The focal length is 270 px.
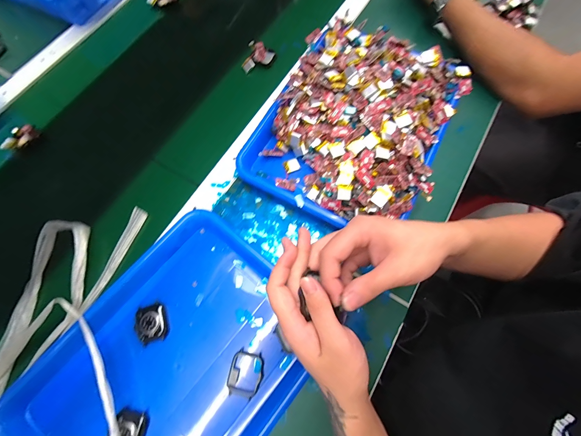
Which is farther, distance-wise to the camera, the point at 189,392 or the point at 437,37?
the point at 437,37

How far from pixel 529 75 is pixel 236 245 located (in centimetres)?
49.0

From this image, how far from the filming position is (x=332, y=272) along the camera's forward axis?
0.765 ft

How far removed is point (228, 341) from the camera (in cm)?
33.4

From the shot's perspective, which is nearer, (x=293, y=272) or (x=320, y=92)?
(x=293, y=272)

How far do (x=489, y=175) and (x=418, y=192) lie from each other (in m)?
0.44

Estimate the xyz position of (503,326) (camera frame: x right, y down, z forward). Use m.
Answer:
(0.234, 0.119, 0.294)

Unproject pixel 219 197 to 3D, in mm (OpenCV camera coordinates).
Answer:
(-106, -31, 400)

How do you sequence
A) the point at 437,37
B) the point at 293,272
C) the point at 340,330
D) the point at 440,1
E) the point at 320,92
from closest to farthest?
the point at 340,330, the point at 293,272, the point at 320,92, the point at 440,1, the point at 437,37

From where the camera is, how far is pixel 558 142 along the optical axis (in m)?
0.58

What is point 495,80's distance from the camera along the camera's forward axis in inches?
16.81

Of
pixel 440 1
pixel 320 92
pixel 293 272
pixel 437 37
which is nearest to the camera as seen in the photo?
pixel 293 272

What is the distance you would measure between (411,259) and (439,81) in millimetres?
316

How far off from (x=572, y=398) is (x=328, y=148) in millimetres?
327

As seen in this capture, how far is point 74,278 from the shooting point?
1.141 feet

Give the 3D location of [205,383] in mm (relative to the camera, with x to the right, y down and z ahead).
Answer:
(-102, 198, 320)

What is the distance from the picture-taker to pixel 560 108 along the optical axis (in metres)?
0.40

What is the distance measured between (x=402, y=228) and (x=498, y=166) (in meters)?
0.56

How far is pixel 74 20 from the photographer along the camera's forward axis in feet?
1.67

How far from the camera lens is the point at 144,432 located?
0.30 metres

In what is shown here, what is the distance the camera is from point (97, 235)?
1.316 feet

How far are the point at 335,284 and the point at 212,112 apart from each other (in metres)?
0.41

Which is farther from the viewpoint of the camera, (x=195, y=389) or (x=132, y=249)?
(x=132, y=249)
